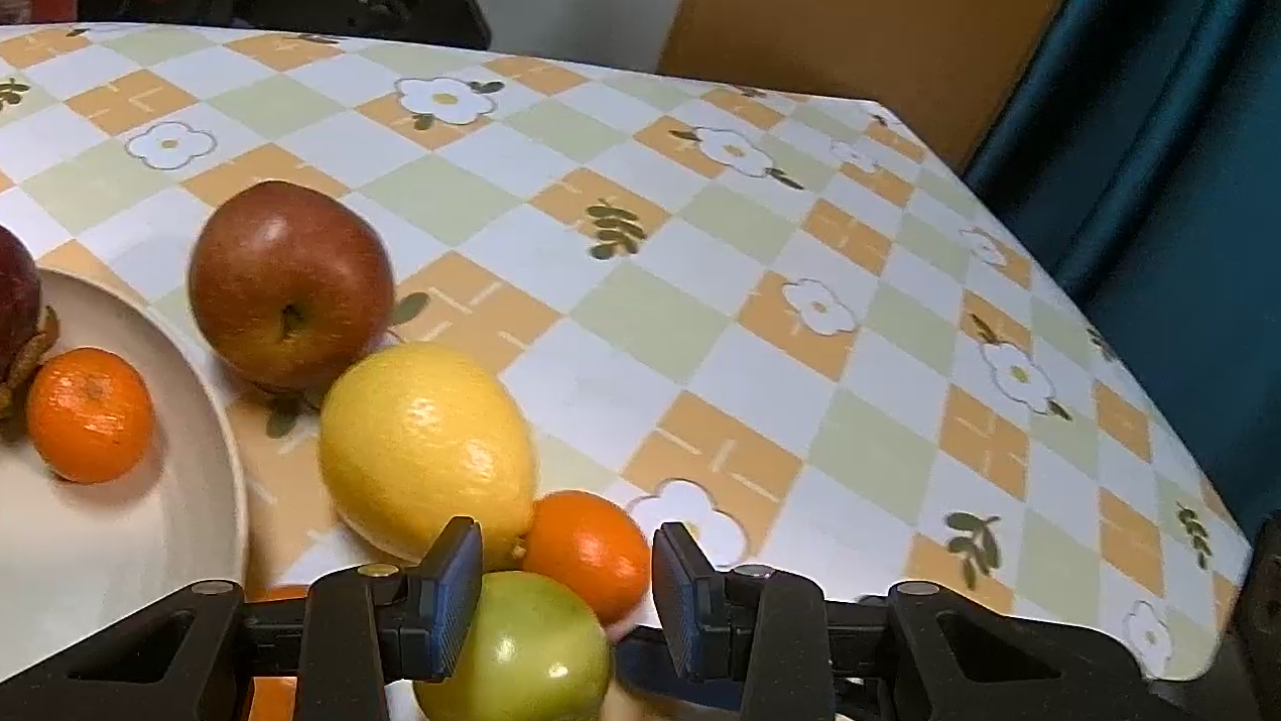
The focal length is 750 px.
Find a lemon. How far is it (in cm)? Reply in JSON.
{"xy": [423, 440], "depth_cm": 18.0}
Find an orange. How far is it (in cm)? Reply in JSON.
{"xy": [87, 411], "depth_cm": 17.0}
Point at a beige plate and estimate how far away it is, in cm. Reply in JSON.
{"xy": [36, 562], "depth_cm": 16.3}
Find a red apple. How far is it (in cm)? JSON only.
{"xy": [288, 280], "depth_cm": 20.0}
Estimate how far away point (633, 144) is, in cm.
41.9
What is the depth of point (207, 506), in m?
0.182
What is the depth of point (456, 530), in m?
0.136
